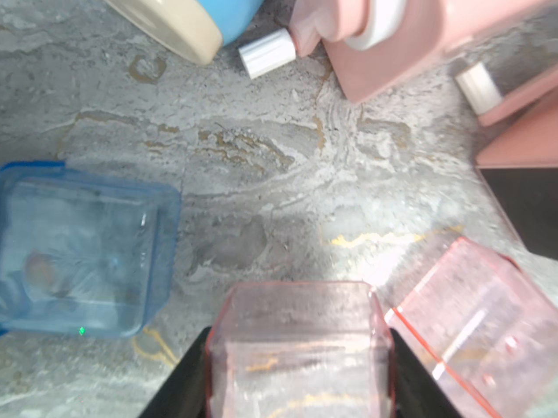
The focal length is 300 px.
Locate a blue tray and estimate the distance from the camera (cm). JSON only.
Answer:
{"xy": [64, 249], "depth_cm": 10.4}

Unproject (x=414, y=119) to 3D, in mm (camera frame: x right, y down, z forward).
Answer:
(62, -39, 128)

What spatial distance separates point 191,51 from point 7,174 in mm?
68

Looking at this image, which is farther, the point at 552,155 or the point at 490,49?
the point at 490,49

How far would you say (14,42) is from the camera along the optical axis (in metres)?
0.12

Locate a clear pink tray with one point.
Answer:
(300, 386)

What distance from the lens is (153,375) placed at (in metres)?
0.14

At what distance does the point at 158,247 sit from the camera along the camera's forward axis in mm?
113

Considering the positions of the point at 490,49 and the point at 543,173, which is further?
the point at 490,49

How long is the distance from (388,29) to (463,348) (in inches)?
5.56

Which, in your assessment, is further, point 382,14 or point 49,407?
point 49,407

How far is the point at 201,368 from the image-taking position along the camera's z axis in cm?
8.2

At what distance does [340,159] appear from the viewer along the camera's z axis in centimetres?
12.9

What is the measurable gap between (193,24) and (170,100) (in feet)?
0.15

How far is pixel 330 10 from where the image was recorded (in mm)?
65

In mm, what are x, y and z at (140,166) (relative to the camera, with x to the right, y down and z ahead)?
(-57, -17, 126)

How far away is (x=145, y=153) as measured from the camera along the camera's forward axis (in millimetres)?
126

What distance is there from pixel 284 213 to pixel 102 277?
0.07 metres

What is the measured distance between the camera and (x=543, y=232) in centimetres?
11.3
